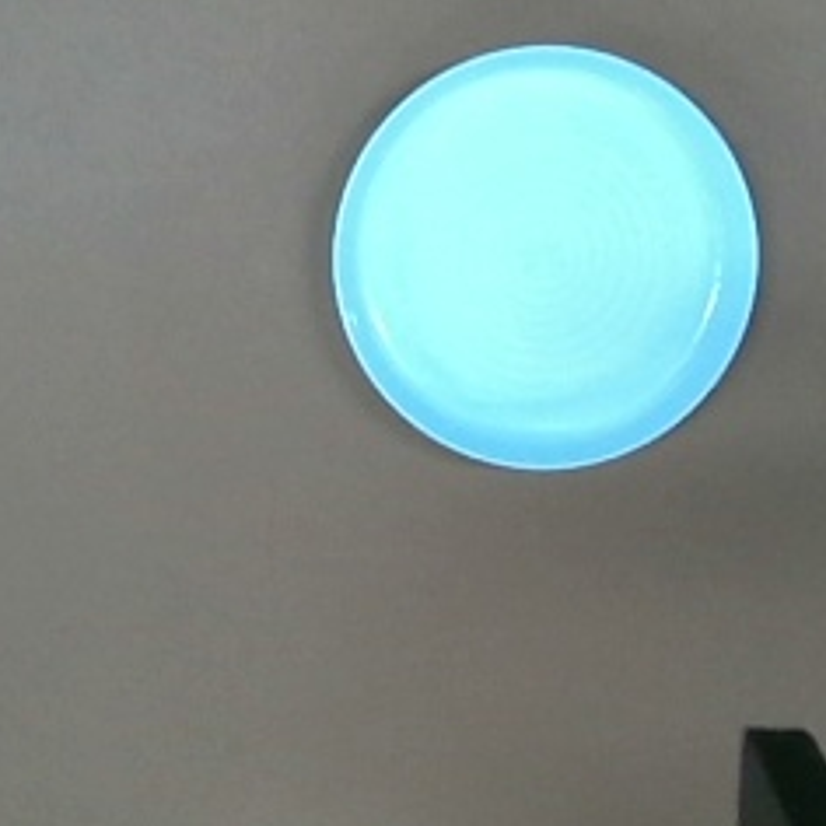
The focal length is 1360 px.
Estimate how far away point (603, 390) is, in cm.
61.0
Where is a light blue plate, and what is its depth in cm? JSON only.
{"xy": [547, 215], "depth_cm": 60.5}
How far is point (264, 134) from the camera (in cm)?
60.8
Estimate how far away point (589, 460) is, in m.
0.602
